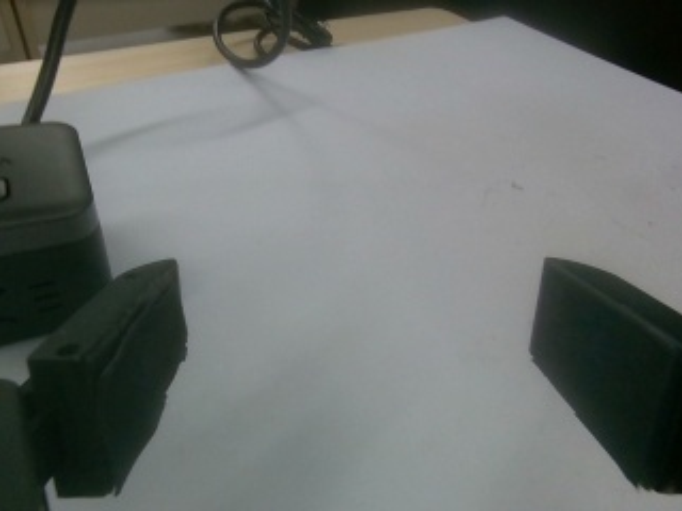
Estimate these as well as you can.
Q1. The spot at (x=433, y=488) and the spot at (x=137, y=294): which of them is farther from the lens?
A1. the spot at (x=433, y=488)

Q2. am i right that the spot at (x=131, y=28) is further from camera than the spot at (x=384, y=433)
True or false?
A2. true

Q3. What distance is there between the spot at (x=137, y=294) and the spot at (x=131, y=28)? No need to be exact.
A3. 155 cm

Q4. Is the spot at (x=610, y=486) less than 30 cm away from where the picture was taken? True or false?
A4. true

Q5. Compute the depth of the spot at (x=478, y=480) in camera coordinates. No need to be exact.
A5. 17 cm

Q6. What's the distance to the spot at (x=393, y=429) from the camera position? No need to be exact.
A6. 17 cm

